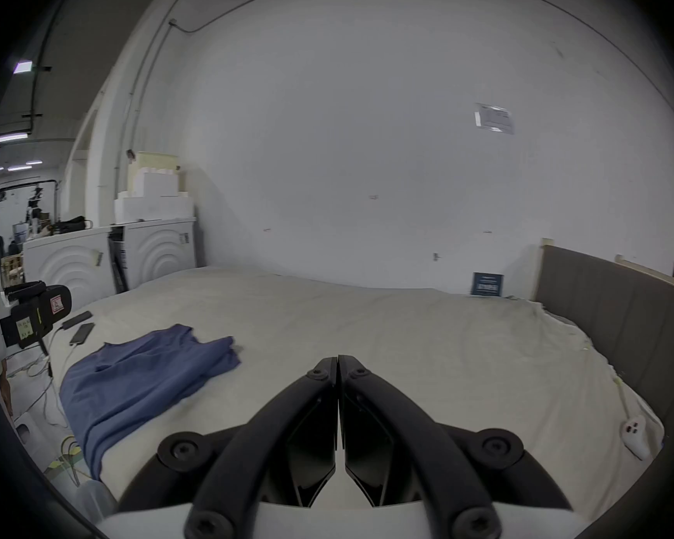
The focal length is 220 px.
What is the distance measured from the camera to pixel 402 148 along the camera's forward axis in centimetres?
98.1

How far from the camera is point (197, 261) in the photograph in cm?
156.5

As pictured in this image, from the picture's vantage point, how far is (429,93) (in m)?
0.856

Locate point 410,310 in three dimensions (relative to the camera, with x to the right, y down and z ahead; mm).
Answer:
(278, 159, 798)

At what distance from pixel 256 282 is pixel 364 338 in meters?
0.680

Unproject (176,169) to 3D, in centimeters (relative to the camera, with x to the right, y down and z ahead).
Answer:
(-125.2, -75.8, 129.7)

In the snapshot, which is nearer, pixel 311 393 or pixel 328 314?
pixel 311 393

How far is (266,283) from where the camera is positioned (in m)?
1.067

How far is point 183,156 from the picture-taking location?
142.0cm

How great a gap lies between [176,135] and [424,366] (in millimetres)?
2407

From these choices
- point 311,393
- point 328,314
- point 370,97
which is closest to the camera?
point 311,393

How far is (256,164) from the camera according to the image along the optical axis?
123.2cm

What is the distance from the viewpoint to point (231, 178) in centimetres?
130.8

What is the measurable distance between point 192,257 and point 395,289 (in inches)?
53.67

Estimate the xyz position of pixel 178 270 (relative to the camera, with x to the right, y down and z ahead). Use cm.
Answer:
(-107.1, 1.2, 124.3)

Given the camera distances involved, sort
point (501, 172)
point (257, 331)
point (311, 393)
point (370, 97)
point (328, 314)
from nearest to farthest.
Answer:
point (311, 393) → point (257, 331) → point (328, 314) → point (501, 172) → point (370, 97)

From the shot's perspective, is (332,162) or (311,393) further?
(332,162)

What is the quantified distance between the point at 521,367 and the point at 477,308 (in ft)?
1.369

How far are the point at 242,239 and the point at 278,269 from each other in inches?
13.16

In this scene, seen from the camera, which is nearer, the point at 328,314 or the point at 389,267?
the point at 328,314

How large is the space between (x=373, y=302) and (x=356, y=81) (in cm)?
119.9

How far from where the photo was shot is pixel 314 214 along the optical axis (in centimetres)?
119.3

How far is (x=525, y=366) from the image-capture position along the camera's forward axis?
1.314ft
